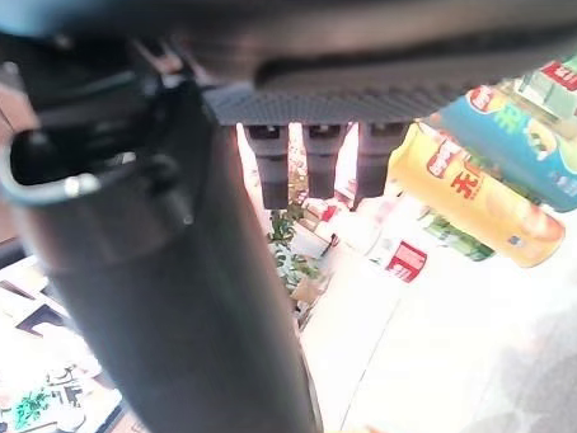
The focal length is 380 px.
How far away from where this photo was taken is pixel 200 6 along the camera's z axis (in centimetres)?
4.8

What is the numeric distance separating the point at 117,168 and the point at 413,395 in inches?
20.43

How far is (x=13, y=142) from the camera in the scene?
6.1cm

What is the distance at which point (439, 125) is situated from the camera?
418 millimetres

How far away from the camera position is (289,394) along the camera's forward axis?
0.10 meters

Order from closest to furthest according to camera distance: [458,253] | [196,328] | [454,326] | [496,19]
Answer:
[496,19] → [196,328] → [454,326] → [458,253]

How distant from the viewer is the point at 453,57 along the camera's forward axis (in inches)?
2.11

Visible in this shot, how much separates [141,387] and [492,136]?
16.79 inches

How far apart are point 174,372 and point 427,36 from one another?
0.07 meters

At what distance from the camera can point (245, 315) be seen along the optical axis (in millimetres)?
79

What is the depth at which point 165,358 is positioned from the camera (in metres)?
0.07

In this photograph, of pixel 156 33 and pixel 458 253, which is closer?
pixel 156 33

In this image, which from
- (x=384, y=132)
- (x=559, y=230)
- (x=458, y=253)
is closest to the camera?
(x=384, y=132)

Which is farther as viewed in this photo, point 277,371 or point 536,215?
point 536,215

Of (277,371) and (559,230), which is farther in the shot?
(559,230)

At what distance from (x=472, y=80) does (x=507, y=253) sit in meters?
0.42

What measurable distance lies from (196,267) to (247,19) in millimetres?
40

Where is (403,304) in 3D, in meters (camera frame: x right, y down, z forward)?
(0.183, 0.140, 0.610)

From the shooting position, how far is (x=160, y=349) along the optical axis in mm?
73

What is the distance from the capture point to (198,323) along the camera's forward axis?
7.3 cm

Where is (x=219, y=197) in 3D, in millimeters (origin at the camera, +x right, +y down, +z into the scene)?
(-12, -3, 68)

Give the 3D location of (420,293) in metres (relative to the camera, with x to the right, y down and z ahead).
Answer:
(0.203, 0.120, 0.592)
